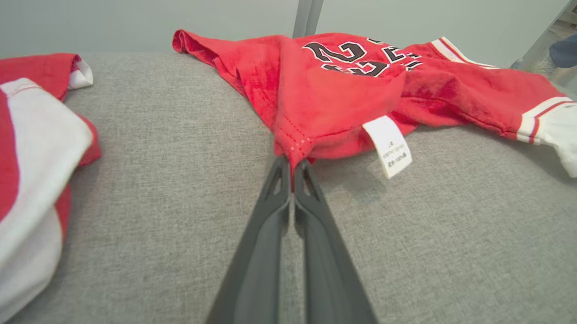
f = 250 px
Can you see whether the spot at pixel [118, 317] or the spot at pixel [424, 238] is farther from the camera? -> the spot at pixel [424, 238]
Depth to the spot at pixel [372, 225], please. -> about 5.3 inches
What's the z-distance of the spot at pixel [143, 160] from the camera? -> about 5.3 inches
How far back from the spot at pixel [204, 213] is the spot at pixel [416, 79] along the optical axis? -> about 2.6 inches
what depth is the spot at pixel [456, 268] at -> about 5.1 inches
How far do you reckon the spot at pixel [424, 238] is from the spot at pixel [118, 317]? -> about 5.8 inches
